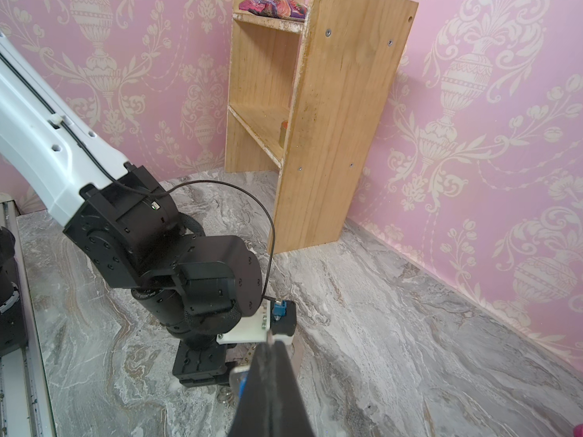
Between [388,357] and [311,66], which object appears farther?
[388,357]

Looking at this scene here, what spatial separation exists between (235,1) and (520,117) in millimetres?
648

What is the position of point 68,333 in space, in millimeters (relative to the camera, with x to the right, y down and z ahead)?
(-350, 168, 394)

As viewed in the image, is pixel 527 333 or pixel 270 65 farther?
pixel 270 65

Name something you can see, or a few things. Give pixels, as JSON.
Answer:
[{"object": "keys", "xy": [241, 377]}]

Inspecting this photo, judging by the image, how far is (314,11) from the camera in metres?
0.370

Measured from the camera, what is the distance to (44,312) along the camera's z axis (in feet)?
1.337

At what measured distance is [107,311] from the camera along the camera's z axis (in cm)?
43.4

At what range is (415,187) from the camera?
67.1 cm

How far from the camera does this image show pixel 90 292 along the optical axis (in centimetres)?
45.2

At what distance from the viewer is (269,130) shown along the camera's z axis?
0.636 metres

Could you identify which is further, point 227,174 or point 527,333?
point 227,174

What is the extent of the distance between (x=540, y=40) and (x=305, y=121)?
402 millimetres

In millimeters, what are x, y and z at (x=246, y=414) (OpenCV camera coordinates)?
(-11, 44, 65)

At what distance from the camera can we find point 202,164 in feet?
3.032

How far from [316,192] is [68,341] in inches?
19.34

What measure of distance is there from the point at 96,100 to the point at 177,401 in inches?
25.96

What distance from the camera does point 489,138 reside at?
54.6 cm
